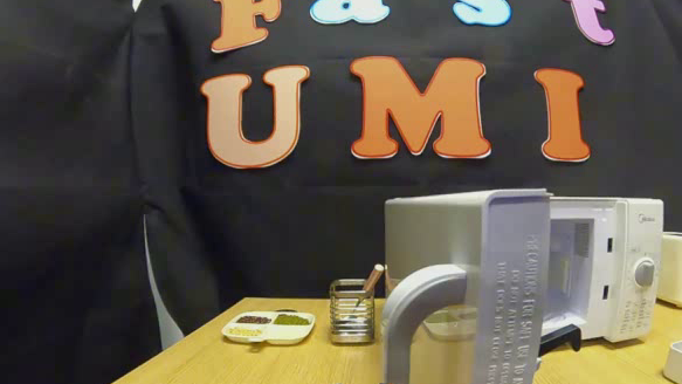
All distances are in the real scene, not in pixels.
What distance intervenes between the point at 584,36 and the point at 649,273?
0.959m

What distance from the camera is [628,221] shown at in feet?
1.401

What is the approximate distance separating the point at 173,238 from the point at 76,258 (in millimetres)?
362

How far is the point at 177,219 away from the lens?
3.468ft

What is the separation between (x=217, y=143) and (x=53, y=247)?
558 mm

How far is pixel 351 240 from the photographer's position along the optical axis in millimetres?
992

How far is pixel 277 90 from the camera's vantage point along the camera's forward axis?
39.88 inches

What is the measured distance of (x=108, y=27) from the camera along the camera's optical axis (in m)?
0.904

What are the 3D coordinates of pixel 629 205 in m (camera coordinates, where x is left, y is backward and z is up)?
(-0.421, -0.429, -0.009)

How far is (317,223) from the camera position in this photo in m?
1.003

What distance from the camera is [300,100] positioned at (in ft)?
3.302

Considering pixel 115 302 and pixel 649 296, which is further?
pixel 115 302

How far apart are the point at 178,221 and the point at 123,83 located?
0.530m

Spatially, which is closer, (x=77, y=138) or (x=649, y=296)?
(x=649, y=296)

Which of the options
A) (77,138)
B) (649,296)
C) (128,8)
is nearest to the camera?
(649,296)

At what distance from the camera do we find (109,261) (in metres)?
0.827

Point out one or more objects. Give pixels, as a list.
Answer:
- door handle (413, 316)

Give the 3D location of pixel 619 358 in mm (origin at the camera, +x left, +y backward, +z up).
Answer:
(-409, -382, -263)
